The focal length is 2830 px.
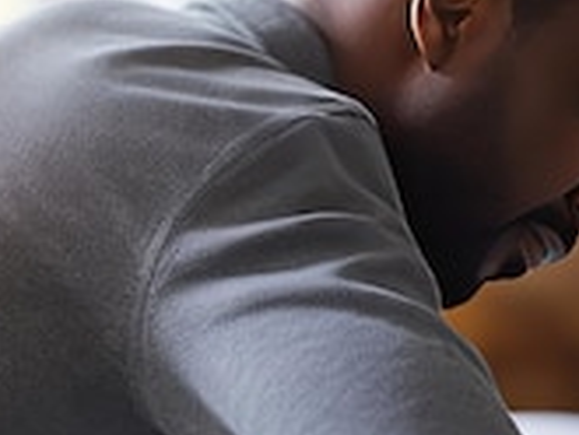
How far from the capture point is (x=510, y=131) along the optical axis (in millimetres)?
1235

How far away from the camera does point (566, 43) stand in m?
1.22

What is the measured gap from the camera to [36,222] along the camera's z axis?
112cm

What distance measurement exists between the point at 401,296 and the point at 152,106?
0.15 meters

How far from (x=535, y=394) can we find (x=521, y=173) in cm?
275

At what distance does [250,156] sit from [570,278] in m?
2.88

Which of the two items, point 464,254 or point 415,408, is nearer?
point 415,408

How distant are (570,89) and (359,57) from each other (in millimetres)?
106

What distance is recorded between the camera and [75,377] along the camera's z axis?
113cm

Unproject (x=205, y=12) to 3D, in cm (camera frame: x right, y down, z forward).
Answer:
(-4, -9, 128)

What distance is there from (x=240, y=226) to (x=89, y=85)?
0.12 meters

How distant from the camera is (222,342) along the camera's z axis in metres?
1.03

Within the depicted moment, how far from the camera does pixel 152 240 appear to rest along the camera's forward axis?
1.08 m

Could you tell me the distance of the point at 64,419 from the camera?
1.14 m

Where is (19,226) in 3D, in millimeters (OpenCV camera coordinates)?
(-108, 3, 1125)

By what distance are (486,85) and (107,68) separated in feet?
0.58

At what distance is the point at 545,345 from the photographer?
156 inches

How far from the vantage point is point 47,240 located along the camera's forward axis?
112 cm

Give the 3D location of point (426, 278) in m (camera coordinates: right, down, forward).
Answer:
(0.05, 0.02, 1.07)
